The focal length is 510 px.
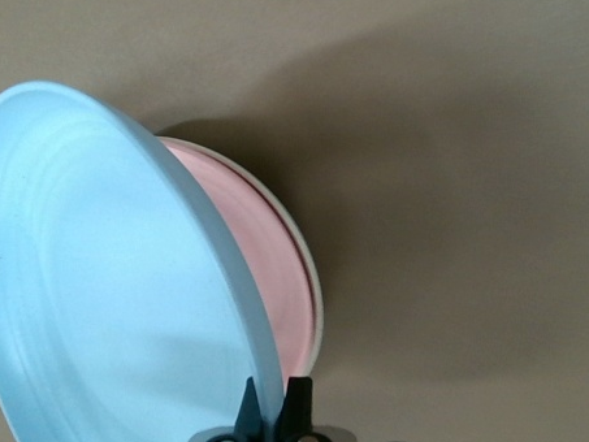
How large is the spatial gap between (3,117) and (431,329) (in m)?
0.235

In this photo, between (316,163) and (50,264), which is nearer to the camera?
(50,264)

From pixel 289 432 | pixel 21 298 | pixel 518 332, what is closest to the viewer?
pixel 289 432

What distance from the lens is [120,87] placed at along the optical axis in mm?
316

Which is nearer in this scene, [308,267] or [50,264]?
[50,264]

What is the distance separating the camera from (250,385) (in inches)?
5.98

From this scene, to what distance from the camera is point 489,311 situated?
0.898 ft

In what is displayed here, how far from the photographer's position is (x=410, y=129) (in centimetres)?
25.7

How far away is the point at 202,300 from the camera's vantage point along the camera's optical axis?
18.5 centimetres

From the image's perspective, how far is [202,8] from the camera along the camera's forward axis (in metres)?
0.282

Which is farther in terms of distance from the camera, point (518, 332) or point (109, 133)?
point (518, 332)

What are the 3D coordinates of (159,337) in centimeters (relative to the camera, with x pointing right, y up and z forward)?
(-5.4, -4.6, 20.2)

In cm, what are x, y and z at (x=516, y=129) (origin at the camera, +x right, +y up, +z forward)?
(10.8, 4.4, 23.9)

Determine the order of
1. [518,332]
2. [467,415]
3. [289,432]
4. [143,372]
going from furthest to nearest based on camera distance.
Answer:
[467,415] > [518,332] > [143,372] > [289,432]

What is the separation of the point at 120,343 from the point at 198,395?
4.3 centimetres

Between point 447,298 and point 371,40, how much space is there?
145 millimetres

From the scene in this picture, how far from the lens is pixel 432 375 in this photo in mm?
299

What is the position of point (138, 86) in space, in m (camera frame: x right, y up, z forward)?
(-0.095, 0.082, 0.311)

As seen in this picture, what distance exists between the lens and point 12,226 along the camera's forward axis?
0.727ft

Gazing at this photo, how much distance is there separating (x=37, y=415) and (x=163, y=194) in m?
0.141

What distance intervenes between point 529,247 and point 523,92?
7.9 centimetres

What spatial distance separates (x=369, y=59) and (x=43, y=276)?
0.187 metres

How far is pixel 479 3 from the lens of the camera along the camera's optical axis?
229mm
